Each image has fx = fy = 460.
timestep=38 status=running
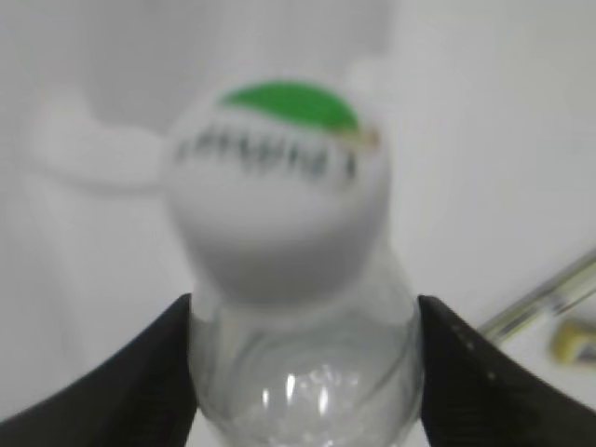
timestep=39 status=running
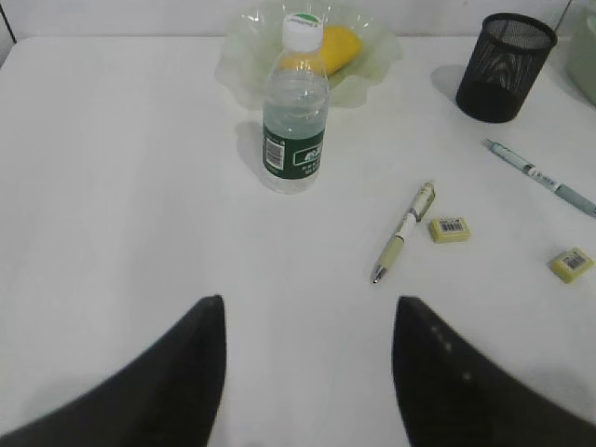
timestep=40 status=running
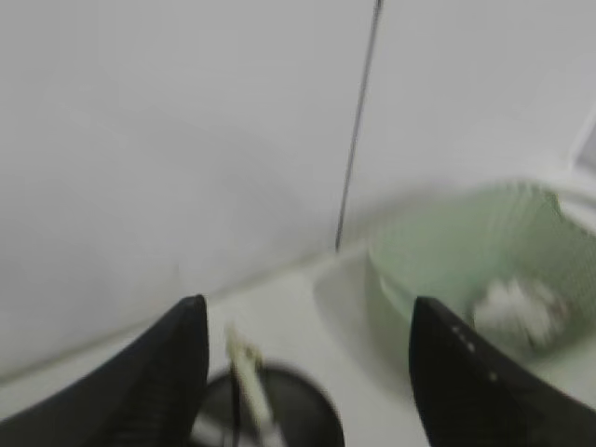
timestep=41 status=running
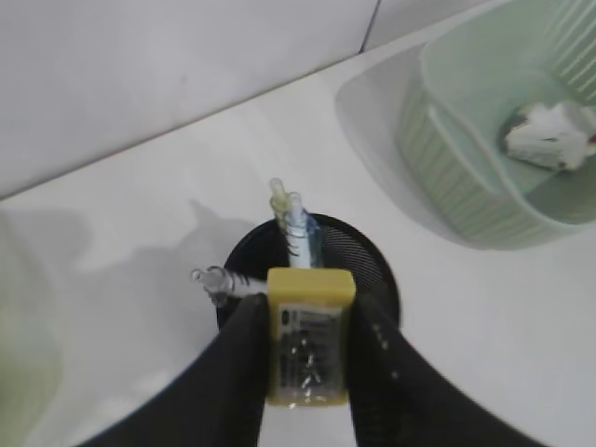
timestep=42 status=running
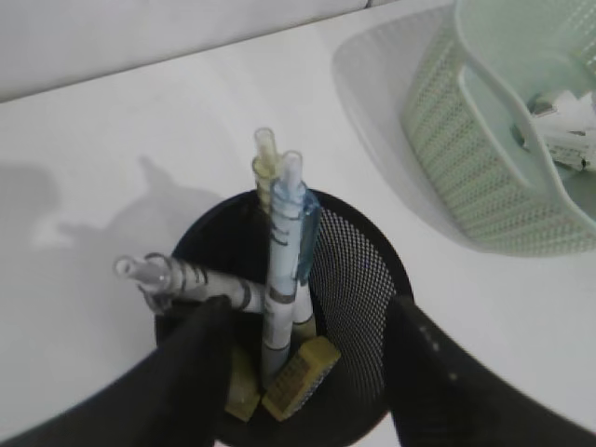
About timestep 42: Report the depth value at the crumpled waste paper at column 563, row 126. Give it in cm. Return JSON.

{"value_cm": 30.6}

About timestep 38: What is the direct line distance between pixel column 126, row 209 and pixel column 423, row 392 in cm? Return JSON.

{"value_cm": 15.0}

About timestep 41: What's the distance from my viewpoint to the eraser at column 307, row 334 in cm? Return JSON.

{"value_cm": 10.7}

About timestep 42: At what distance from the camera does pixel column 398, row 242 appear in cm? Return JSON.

{"value_cm": 26.7}

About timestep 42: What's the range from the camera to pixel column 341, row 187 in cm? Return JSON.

{"value_cm": 27.0}

